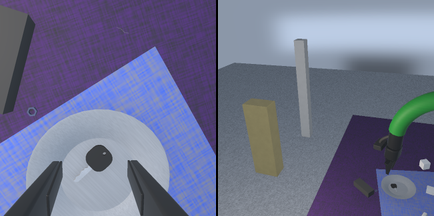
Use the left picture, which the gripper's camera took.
the spot at 136,209 depth (from camera) (inches) = 8.6
camera range to the plate at 106,183 (inches) = 8.6
camera depth of the key at 96,161 (inches) = 8.3
range to the nut at 29,112 (inches) = 7.9
the spot at 99,22 or the spot at 195,158 in front = spot at 99,22
